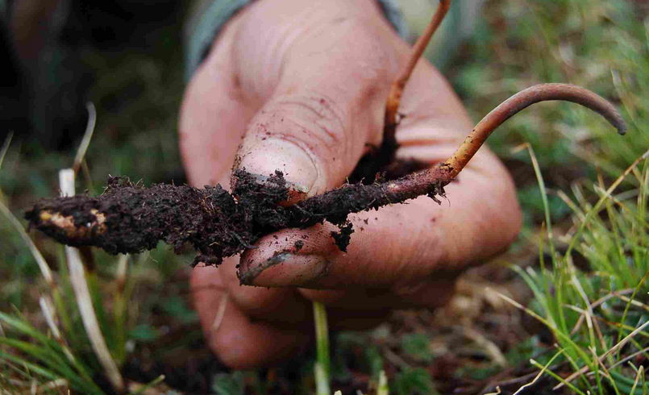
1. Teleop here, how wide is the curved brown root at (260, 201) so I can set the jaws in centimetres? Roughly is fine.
1 centimeter.
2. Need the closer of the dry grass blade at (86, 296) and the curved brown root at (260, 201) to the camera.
The curved brown root.
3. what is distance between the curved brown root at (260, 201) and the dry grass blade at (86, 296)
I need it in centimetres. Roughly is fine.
6 centimeters.
